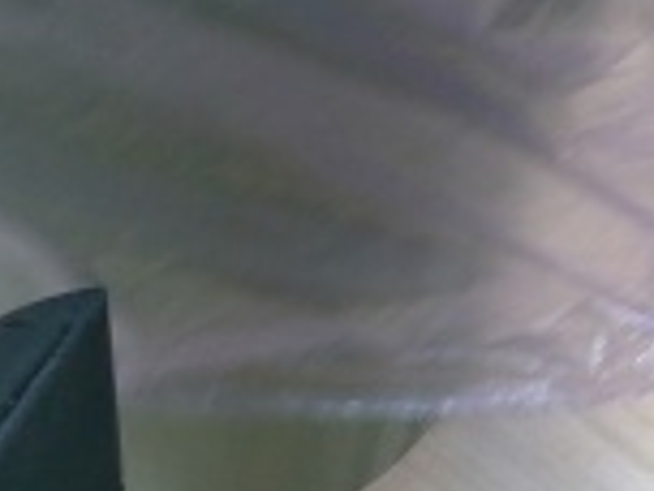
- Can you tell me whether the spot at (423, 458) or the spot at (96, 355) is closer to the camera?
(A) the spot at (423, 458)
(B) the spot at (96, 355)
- B
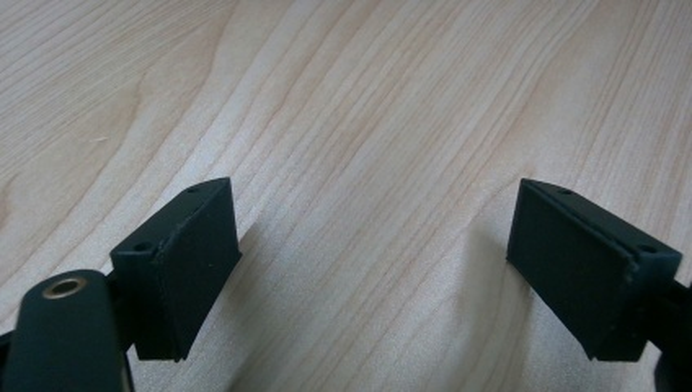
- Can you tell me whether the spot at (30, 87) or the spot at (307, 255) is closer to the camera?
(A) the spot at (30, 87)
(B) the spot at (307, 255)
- B
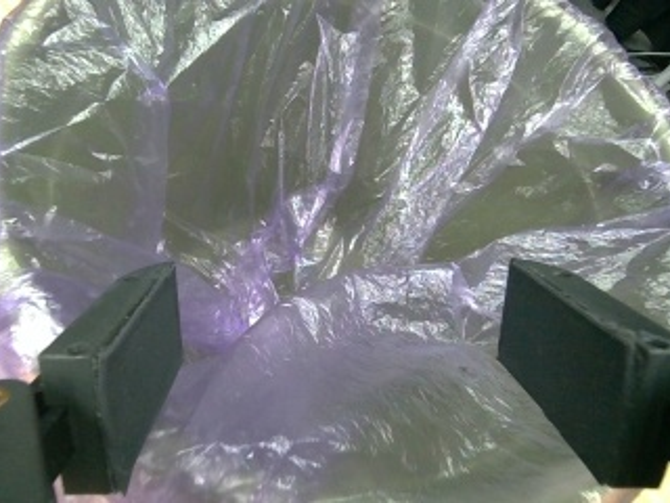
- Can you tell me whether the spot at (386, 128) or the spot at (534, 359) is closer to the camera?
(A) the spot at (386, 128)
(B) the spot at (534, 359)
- B
